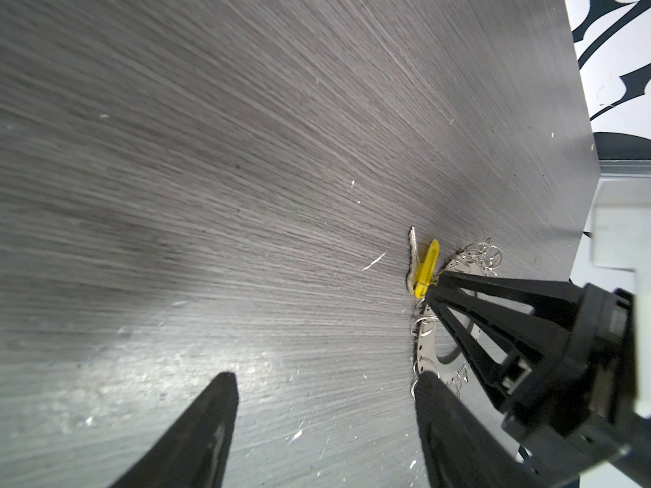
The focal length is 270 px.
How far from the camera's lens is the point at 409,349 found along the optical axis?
247 mm

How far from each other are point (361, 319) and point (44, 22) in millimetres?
196

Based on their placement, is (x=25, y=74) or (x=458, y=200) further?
(x=458, y=200)

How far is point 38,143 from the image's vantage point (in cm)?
8.2

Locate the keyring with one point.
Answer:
[428, 355]

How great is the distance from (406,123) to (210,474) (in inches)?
7.63

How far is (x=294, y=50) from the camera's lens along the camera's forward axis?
0.125 m

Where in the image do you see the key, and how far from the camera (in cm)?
[414,258], 22.1 cm

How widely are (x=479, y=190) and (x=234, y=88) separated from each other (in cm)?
24.8

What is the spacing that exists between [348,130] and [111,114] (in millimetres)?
109

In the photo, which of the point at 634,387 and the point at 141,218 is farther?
the point at 634,387

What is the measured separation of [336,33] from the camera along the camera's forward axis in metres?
0.136

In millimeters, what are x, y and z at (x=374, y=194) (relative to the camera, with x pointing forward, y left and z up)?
(178, -32, 31)

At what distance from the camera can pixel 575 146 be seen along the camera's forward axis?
45.5cm

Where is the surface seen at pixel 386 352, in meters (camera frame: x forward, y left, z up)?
(0.226, -0.050, -0.082)

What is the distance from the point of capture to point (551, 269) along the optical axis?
51.4 centimetres

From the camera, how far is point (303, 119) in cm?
13.5

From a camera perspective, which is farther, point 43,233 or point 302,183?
point 302,183

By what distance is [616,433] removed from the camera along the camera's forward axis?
0.387 ft
